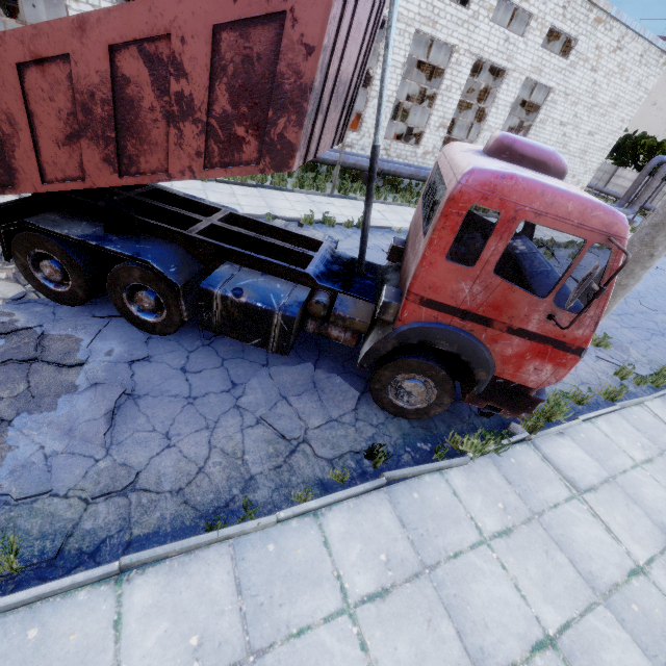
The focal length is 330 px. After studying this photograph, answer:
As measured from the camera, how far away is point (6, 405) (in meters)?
4.12

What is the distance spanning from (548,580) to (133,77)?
7248 mm

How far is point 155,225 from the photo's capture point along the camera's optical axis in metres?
5.11

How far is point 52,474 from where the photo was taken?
3.66 metres

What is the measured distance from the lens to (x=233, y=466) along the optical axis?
4.20 meters

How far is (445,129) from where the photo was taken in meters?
21.5

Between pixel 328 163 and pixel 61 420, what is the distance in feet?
49.1

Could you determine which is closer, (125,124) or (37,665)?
(37,665)

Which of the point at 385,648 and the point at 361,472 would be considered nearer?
the point at 385,648

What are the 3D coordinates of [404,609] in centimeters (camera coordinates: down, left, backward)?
(286, -74, -345)

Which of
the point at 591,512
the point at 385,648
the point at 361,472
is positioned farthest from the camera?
the point at 591,512

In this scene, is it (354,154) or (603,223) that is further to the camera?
(354,154)

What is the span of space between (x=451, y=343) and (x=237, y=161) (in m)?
3.29

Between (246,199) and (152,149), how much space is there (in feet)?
28.0

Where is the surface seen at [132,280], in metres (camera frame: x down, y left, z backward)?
(-0.78, 2.99, -4.97)

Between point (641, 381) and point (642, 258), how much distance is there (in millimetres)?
5517

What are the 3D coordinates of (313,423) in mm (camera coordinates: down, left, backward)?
(1348, 288, -4988)

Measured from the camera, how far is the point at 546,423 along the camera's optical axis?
6.30 meters

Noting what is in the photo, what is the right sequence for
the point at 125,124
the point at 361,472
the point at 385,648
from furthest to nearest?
1. the point at 361,472
2. the point at 125,124
3. the point at 385,648

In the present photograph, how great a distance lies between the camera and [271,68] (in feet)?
9.96

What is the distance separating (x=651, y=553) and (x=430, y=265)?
519cm

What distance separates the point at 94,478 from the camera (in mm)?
3711

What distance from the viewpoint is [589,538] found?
4.62 m
